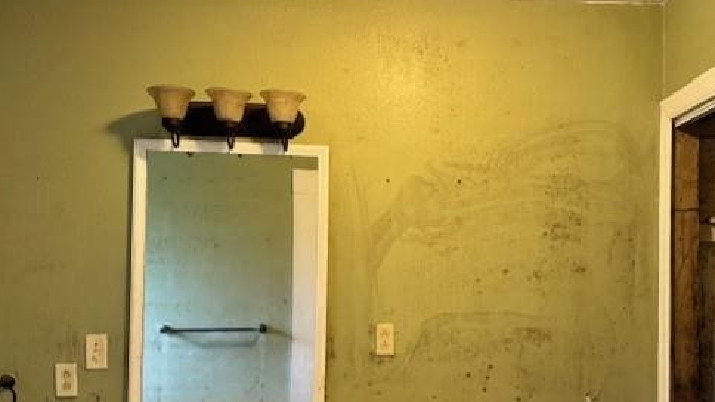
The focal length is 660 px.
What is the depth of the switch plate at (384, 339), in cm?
217.8
